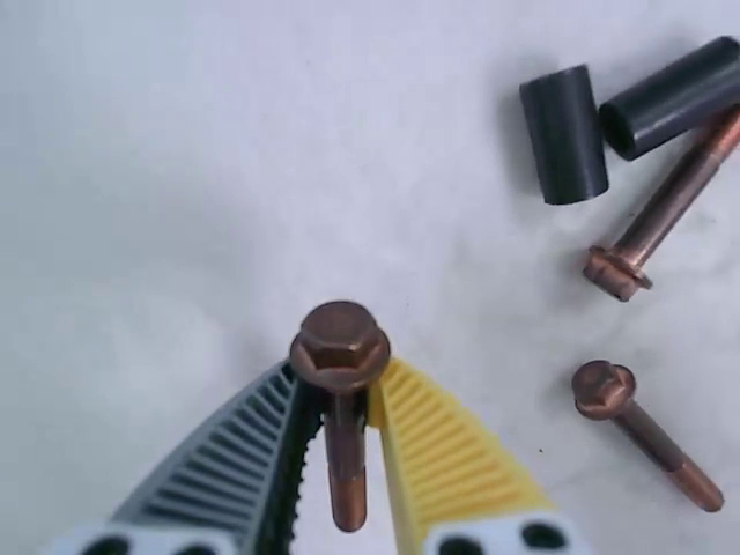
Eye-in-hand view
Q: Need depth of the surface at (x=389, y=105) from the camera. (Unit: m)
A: Estimated at 0.155 m.
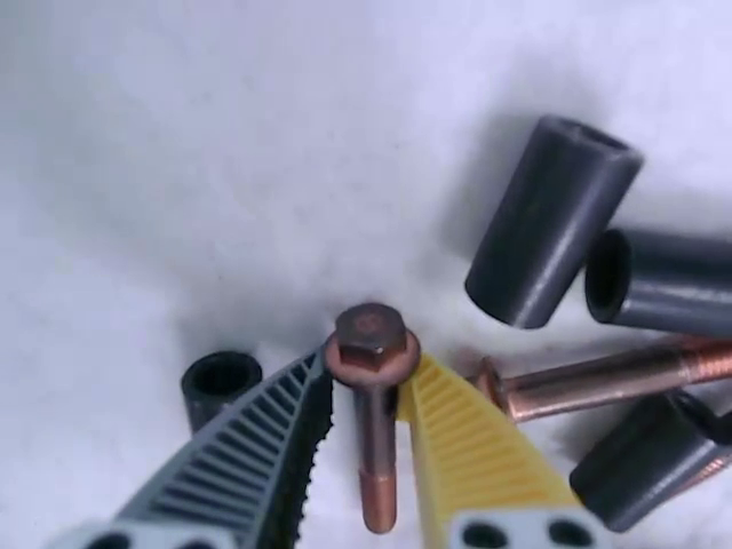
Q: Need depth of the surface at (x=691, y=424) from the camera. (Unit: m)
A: Estimated at 0.114 m.
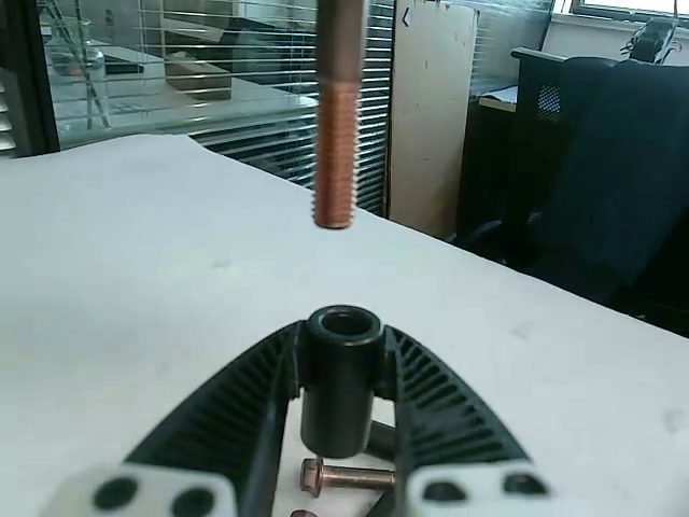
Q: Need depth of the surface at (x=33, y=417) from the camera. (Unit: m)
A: Estimated at 0.276 m.
